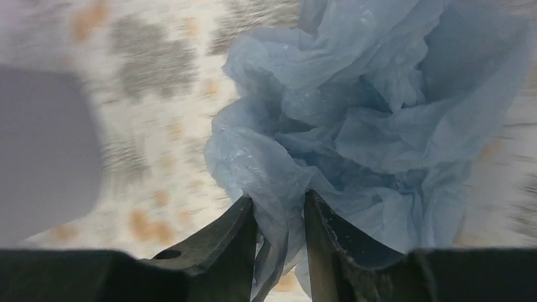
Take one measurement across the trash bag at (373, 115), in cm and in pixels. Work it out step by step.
Actual size: about 15.8 cm
Opposite edges: (209, 169), (526, 65)
Size in pixels = sqrt((526 - 209)^2 + (169 - 65)^2) = 334 px
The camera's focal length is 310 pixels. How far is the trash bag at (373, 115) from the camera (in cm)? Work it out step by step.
Distance from the camera = focal length * actual size / size in pixels = 310 * 15.8 / 334 = 14.7 cm
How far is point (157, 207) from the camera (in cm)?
33.2
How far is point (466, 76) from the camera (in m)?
0.155
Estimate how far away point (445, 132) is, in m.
0.148
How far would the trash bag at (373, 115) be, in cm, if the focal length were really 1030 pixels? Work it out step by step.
Distance from the camera = focal length * actual size / size in pixels = 1030 * 15.8 / 334 = 48.7 cm
